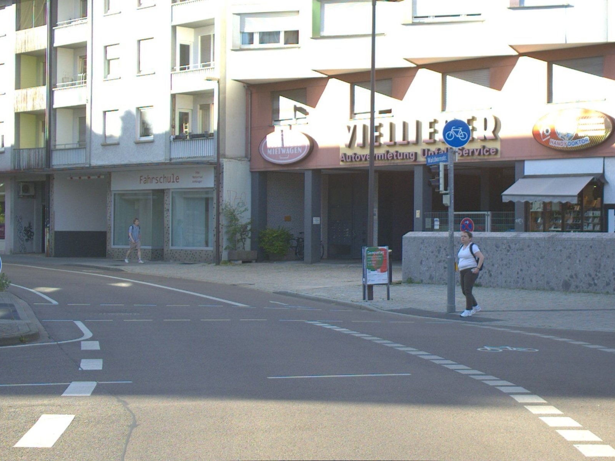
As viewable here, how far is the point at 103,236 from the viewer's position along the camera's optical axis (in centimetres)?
6153

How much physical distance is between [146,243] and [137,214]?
4095 mm

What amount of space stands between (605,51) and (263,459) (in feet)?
105

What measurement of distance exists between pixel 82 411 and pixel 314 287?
30440mm

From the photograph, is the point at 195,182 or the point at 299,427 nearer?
the point at 299,427

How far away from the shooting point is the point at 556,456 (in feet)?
30.7

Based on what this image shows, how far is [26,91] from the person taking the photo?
63040 millimetres

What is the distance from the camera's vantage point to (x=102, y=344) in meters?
20.3

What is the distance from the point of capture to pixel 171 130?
178 ft

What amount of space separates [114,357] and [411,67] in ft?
94.8

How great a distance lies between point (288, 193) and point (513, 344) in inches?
1261

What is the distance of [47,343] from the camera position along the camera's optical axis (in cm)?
1941

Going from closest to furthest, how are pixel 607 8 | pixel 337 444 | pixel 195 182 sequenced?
1. pixel 337 444
2. pixel 607 8
3. pixel 195 182

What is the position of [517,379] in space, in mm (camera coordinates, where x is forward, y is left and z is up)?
(14952, -2387, -1688)

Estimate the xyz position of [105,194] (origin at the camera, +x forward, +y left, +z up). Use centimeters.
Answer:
(6156, 943, 169)

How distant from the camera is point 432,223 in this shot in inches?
1779

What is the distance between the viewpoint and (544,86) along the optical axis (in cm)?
4149

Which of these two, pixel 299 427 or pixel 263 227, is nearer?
pixel 299 427

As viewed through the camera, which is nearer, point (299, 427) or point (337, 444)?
point (337, 444)

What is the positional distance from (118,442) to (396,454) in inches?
80.3

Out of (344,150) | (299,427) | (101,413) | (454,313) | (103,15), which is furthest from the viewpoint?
(103,15)

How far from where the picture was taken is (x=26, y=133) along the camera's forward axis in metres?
63.0

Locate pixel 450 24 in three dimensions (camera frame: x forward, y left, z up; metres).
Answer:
(42.79, -4.66, 6.65)
